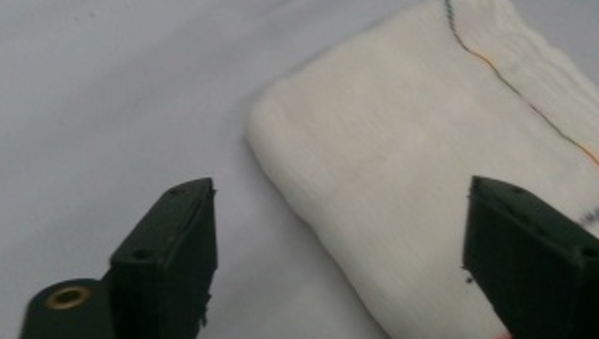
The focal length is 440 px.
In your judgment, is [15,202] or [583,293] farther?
[15,202]

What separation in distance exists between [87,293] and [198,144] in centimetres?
10.0

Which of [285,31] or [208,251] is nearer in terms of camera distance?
[208,251]

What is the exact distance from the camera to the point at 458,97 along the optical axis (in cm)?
16.7

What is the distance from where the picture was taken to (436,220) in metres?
0.141

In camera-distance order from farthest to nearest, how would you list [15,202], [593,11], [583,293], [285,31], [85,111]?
1. [593,11]
2. [285,31]
3. [85,111]
4. [15,202]
5. [583,293]

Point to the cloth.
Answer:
(462, 192)

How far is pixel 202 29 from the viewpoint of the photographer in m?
0.189

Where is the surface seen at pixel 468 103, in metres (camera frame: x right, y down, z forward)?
(0.064, -0.025, 0.167)

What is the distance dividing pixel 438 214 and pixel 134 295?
10.4cm

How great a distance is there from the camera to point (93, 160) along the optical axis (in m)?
0.152

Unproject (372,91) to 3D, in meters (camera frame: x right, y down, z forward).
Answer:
(0.027, -0.029, 0.166)

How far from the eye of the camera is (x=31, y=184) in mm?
144

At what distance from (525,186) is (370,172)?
0.056 m

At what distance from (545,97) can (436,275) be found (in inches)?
3.73

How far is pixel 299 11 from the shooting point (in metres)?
0.202

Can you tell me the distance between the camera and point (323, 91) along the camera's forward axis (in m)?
0.161

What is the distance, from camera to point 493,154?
0.518 ft
